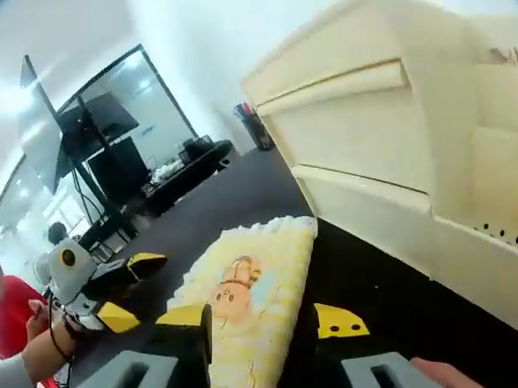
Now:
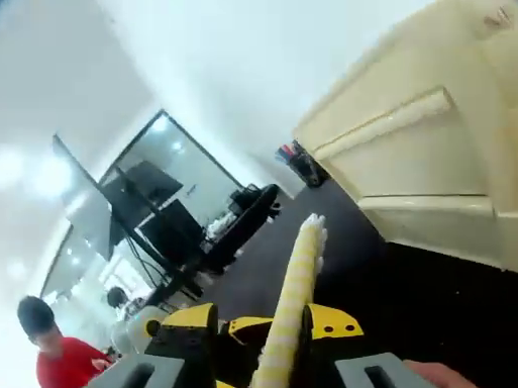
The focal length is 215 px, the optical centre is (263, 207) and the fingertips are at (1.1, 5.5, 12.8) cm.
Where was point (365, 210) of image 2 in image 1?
[297, 178]
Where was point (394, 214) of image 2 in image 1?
[326, 189]
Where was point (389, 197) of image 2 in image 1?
[324, 170]
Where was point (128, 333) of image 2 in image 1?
[49, 263]
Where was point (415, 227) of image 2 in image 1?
[347, 209]
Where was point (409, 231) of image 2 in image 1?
[340, 211]
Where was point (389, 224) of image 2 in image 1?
[320, 199]
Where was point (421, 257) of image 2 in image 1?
[349, 242]
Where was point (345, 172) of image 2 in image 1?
[284, 133]
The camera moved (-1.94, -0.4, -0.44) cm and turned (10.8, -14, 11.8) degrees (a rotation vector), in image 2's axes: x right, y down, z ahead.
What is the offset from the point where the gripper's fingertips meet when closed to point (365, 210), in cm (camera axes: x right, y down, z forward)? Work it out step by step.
Same point in image 1: (297, 178)
Lens distortion: too large to triangulate
Depth by eye ≈ 18.1 cm
Right of the camera ≈ 9.3 cm
Down from the camera ≈ 0.3 cm
From the fingertips = (right, down, depth) - fingertips = (9.3, 0.3, 18.1) - (1.1, 5.5, 12.8) = (8.2, -5.2, 5.3) cm
If I closed now, would that point be between the fingertips? no
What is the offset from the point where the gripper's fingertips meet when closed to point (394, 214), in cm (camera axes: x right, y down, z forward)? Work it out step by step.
Same point in image 1: (326, 189)
Lens distortion: too large to triangulate
Depth by eye ≈ 14.7 cm
Right of the camera ≈ 10.4 cm
Down from the camera ≈ 0.6 cm
From the fingertips = (right, down, depth) - fingertips = (10.4, 0.6, 14.7) - (1.1, 5.5, 12.8) = (9.3, -4.9, 1.9) cm
If I closed now, would that point be between the fingertips? no
